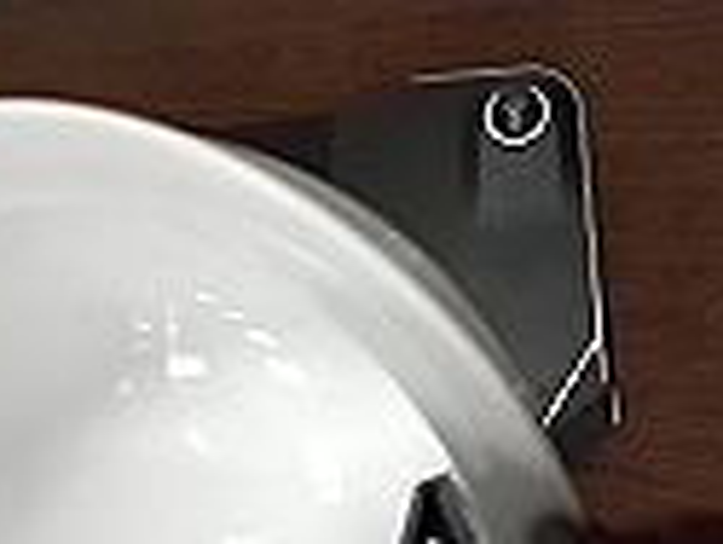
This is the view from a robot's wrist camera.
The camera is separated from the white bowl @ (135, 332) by 165 mm.
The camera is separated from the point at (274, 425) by 162 mm.
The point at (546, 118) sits 434 mm from the camera.
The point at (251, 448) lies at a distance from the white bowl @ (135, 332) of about 50 mm.
